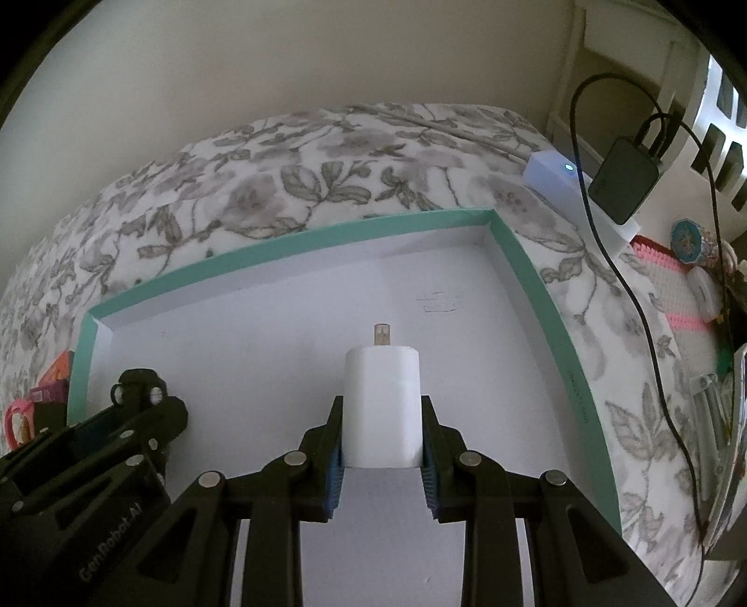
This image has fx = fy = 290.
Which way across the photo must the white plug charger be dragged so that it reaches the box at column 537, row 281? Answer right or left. right
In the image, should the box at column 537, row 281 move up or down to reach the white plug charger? down
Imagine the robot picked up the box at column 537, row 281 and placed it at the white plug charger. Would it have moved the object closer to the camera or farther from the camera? closer
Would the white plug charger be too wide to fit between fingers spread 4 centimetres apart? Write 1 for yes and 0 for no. 0
